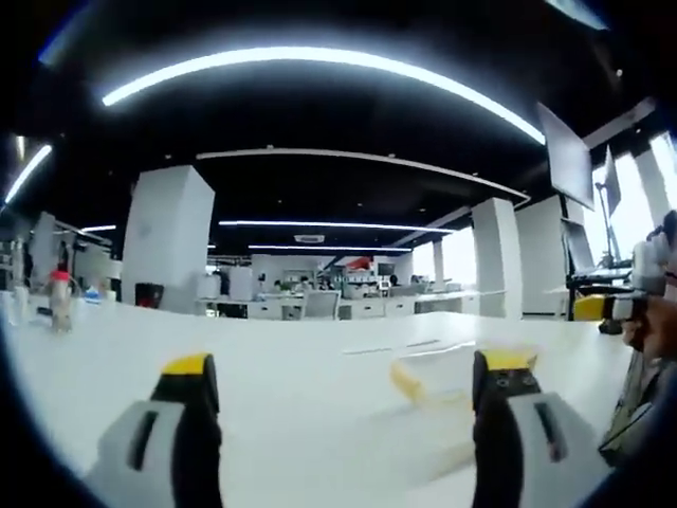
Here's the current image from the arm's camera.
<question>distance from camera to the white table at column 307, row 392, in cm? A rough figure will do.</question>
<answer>I'd estimate 31 cm.</answer>
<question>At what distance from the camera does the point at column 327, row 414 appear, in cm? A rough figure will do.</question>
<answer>The point at column 327, row 414 sits about 24 cm away.</answer>
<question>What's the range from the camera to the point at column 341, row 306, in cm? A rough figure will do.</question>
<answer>Around 262 cm.</answer>
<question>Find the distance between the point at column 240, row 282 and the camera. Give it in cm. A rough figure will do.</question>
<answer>The depth is 239 cm.</answer>
